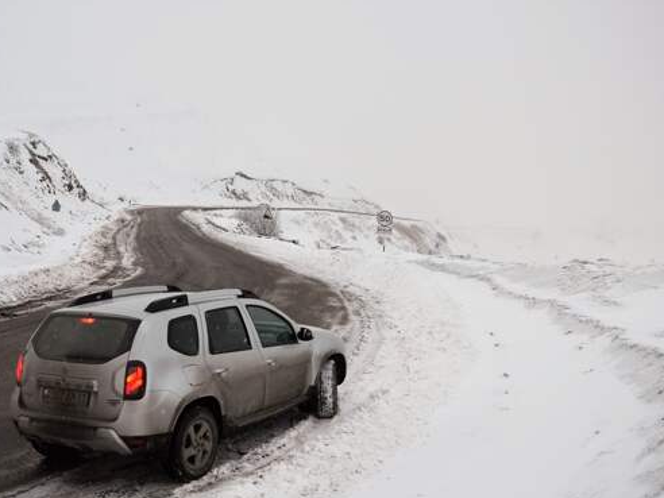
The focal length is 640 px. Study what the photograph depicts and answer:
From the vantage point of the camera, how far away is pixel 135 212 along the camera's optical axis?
5000cm

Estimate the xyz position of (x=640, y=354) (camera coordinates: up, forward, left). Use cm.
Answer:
(-153, 945, -449)

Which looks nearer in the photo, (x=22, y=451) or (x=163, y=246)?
(x=22, y=451)

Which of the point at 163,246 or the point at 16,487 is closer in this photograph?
the point at 16,487

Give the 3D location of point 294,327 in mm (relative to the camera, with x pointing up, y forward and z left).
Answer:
(-971, 7940, 461)

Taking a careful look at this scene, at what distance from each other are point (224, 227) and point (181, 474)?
126ft

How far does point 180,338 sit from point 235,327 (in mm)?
854

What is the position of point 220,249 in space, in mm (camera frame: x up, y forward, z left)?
(-3, 29575, 5156)

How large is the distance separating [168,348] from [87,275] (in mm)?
15244

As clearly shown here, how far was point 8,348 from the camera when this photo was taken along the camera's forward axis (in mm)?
10972

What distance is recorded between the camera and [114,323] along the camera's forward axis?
19.7 ft

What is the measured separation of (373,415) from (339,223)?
5595 cm

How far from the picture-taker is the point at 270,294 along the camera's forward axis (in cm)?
1765

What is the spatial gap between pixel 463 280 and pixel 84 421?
16698 mm

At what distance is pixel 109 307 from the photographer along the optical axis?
6247 mm

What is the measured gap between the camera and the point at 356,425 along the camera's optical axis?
786 centimetres

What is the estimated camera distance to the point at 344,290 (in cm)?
1912

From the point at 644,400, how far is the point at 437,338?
5.43 m

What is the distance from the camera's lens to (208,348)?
6.44 m

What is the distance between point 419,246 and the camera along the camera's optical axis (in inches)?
2496

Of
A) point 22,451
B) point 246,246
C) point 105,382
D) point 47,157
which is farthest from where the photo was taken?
point 47,157

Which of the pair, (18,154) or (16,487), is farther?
(18,154)

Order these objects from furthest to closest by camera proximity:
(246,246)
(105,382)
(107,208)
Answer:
(107,208) > (246,246) > (105,382)
